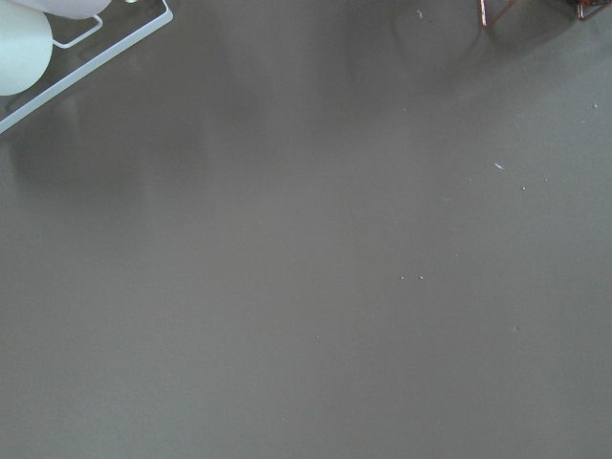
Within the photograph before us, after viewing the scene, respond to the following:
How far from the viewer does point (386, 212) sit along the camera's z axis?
409mm

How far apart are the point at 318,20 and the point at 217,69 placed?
0.335 ft

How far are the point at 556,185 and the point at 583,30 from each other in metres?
0.144

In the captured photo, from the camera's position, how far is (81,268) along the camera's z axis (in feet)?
1.356

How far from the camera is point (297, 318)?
413 mm

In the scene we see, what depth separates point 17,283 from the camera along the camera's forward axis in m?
0.414

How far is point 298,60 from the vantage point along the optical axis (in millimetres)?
405

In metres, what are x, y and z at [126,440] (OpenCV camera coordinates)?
(-0.170, 0.197, 0.419)

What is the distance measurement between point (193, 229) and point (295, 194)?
9.9 cm

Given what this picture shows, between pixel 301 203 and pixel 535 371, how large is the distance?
26.7 cm

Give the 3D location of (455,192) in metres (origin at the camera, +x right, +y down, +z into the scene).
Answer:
(0.137, -0.036, 0.408)

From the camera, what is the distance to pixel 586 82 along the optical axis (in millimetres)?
403

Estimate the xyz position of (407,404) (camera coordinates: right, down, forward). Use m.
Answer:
(0.094, 0.160, 0.415)

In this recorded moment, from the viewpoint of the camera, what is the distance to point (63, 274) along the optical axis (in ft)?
1.358

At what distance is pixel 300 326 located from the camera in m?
0.413

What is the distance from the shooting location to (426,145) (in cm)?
40.7

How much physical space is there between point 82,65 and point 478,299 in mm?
422

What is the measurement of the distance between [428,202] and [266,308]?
0.587ft
